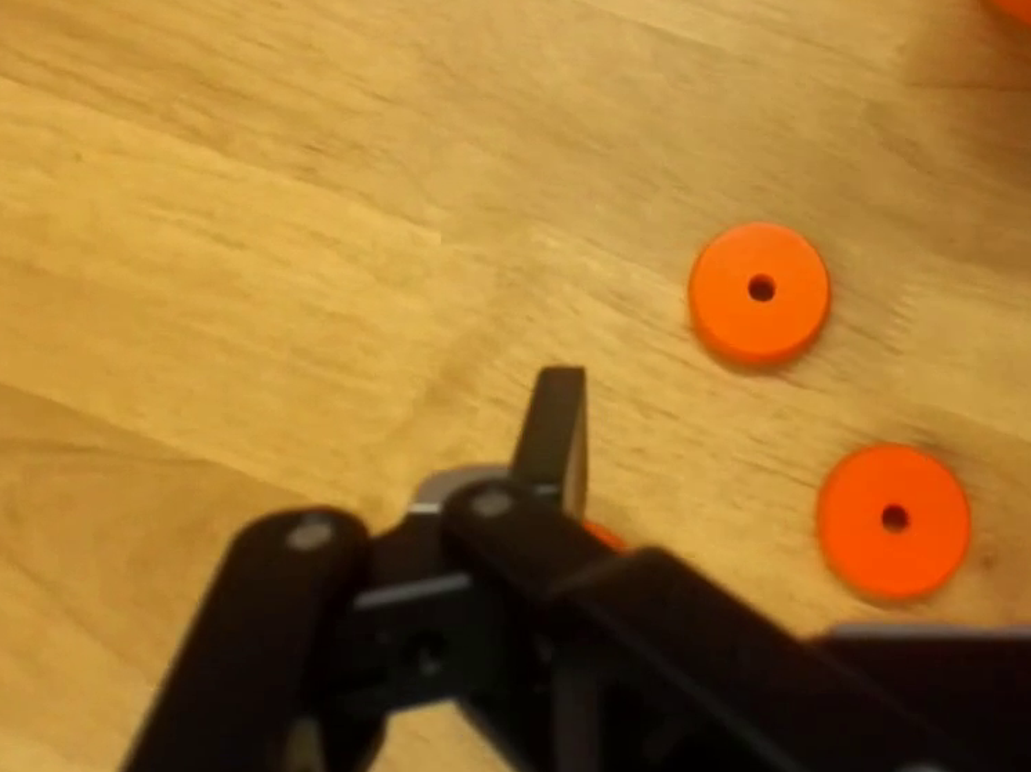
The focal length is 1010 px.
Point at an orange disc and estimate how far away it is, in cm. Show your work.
Pixel: (756, 286)
Opposite edges: (759, 223), (759, 365)
Size in the image = 365 − 223 = 142 px
Actual size ≈ 3.7 cm
Depth = focal length × actual size / size in the image = 1010 × 3.7 / 142 = 26.3 cm
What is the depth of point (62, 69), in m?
0.28
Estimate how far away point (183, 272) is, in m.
0.27
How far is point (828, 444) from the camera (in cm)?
26.1
